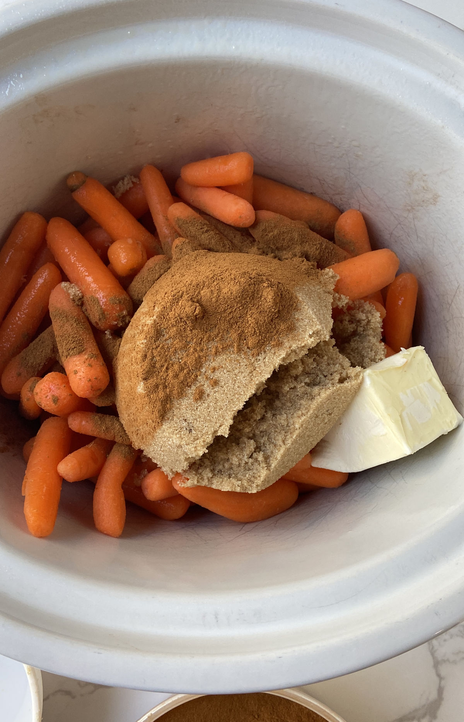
Depth of the brown sugar mound near (x=213, y=346) from the viewer? In cm, please. Just the number.
=> 28.6
How far back from the lens is the baby carrot near (x=242, y=499)? In cm, please. Just the number.
=> 31.2
